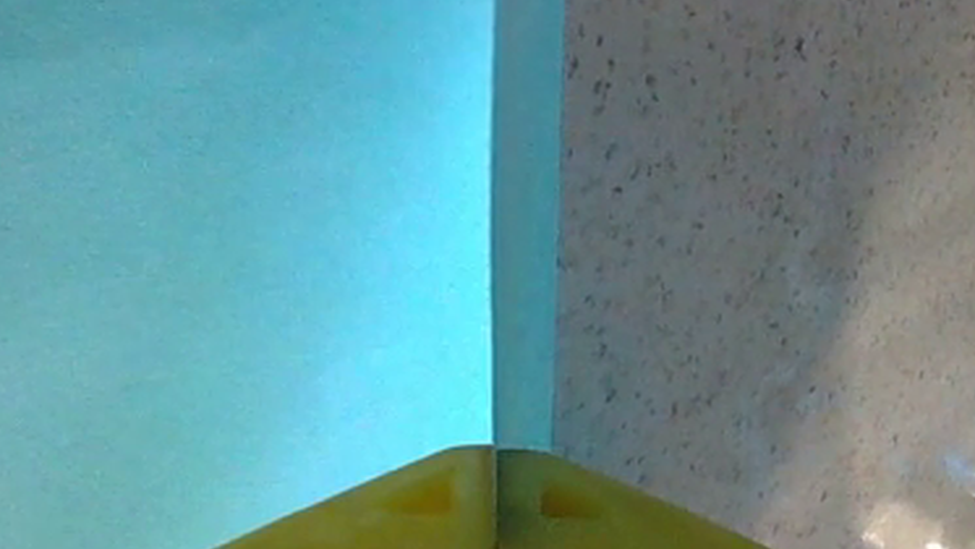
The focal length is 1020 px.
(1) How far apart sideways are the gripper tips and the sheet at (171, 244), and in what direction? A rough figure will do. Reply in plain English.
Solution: 38 mm left, more or less.
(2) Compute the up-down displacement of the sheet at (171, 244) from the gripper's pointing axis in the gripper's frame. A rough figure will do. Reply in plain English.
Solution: 8 mm up.
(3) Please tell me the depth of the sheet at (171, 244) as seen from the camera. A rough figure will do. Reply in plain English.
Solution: Approximately 118 mm.
